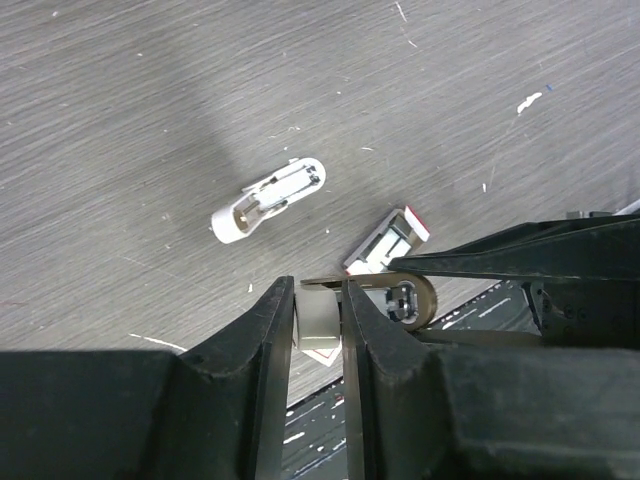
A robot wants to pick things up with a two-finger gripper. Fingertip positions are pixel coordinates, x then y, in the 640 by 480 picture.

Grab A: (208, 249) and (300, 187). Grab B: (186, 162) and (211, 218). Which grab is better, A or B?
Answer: A

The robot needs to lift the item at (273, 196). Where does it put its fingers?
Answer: [[235, 184], [256, 238]]

